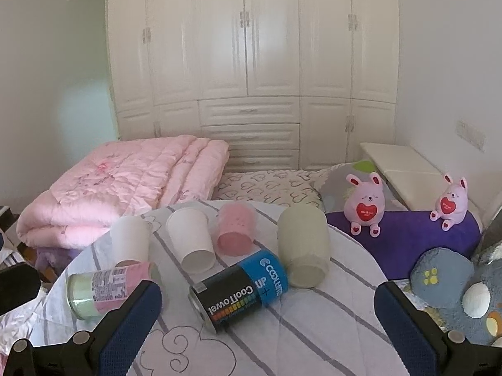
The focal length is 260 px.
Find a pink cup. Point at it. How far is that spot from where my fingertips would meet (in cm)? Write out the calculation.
Where the fingertips would meet: pixel (268, 281), depth ≈ 12.9 cm
Pink cup: pixel (235, 229), depth ≈ 37.4 cm
Ahead = object depth - fingertip depth = 37.4 - 12.9 = 24.5 cm
Right of the fingertips ≈ -4.7 cm
Down from the fingertips ≈ -1.0 cm
Distance = sqrt(ahead^2 + right^2 + down^2) = sqrt(24.5^2 + (-4.7)^2 + (-1.0)^2) = 25.0 cm
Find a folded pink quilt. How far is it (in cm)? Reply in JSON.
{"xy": [127, 188], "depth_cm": 97.0}
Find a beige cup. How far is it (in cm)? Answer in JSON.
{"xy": [304, 244], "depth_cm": 32.3}
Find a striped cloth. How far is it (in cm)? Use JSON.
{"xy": [292, 362], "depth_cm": 24.3}
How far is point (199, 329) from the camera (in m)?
0.282
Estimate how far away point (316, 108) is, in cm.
182.3
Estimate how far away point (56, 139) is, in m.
2.011
